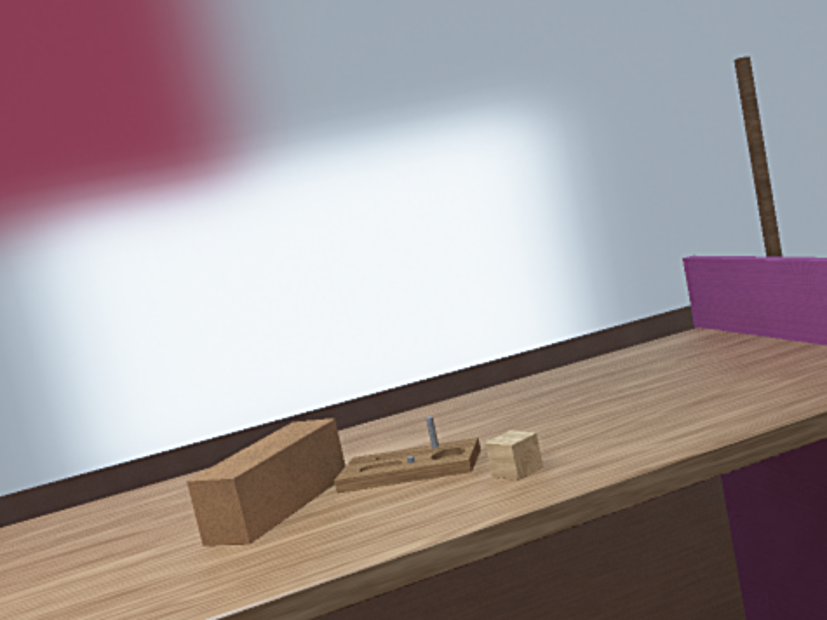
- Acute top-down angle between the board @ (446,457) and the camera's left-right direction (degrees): 12°
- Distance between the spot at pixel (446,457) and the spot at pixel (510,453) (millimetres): 128 mm
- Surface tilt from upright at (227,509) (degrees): 0°
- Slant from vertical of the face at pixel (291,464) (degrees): 0°
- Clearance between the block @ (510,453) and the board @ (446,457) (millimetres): 36 mm
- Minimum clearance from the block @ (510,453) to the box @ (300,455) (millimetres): 196 mm
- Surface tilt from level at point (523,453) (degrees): 90°
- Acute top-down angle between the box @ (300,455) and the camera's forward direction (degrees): 29°
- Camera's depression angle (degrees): 7°
